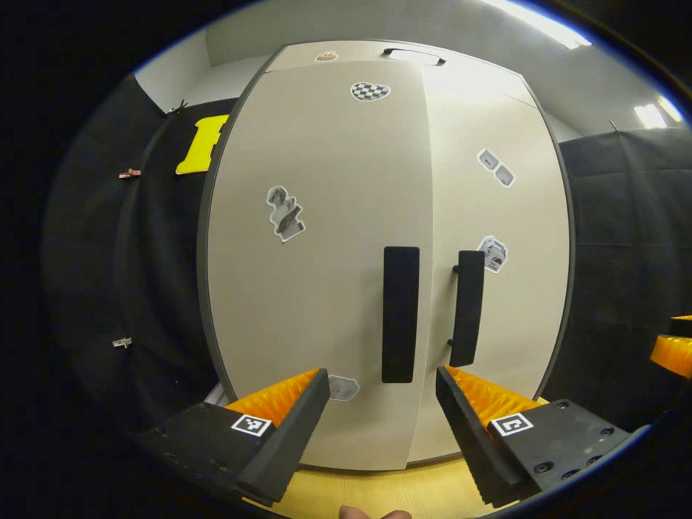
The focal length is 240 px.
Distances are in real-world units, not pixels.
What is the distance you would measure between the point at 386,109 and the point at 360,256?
0.202m

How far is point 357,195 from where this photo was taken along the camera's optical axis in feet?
0.723

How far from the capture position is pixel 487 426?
0.184 ft

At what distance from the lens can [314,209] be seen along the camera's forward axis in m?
0.222

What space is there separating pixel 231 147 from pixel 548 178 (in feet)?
1.491

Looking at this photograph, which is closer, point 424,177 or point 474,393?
point 474,393

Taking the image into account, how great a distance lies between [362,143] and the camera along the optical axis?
219 millimetres

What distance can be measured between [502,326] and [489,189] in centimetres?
20.0

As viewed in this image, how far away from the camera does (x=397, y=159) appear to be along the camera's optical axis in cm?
21.9

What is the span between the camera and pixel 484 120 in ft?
0.747

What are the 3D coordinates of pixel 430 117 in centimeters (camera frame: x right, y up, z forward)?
(9.7, 20.4, 22.4)

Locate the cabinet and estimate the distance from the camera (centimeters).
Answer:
(326, 289), 22.2 centimeters

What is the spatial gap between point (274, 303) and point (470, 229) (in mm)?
230

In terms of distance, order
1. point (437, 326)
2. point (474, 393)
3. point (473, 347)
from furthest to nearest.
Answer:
point (437, 326) → point (473, 347) → point (474, 393)

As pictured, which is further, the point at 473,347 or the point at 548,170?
the point at 548,170

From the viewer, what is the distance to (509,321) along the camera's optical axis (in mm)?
234

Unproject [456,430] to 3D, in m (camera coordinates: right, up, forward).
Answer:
(0.050, -0.097, 0.074)

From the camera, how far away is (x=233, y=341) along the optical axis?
0.233m
